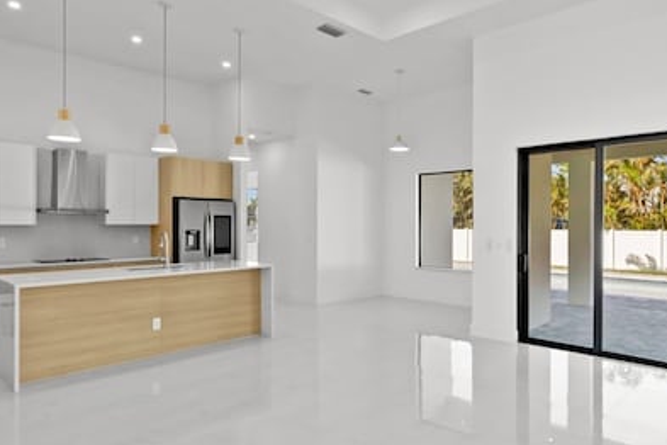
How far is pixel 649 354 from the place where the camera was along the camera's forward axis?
4484 millimetres

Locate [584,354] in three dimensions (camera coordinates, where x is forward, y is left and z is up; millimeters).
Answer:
(4853, -2483, -1299)

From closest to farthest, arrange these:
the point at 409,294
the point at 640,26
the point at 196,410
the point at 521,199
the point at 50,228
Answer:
the point at 196,410
the point at 640,26
the point at 521,199
the point at 50,228
the point at 409,294

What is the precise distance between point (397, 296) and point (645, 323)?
4735 mm

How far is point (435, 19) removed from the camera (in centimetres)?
548

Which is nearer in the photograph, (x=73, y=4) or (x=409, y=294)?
(x=73, y=4)

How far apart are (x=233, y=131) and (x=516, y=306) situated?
5001 millimetres

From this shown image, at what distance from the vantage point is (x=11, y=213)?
6.25 metres

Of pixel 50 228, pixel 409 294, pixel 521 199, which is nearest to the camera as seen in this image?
pixel 521 199

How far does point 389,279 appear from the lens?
9.09 meters

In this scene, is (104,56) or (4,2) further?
(104,56)

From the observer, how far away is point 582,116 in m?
4.92

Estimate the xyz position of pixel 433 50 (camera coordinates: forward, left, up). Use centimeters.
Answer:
(632, -124, 209)

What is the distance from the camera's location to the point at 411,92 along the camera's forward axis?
8.56 metres

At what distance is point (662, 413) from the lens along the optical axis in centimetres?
328

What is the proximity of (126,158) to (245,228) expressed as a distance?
6.40ft

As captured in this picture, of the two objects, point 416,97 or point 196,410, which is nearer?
point 196,410

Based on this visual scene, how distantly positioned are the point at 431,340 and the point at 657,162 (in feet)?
9.46

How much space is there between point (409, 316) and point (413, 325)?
24.0 inches

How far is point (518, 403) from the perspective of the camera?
141 inches

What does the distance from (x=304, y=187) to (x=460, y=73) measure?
3.01 metres

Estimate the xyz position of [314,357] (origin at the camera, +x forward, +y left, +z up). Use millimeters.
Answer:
(5047, 160, -1306)

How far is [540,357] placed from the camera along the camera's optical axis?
189 inches
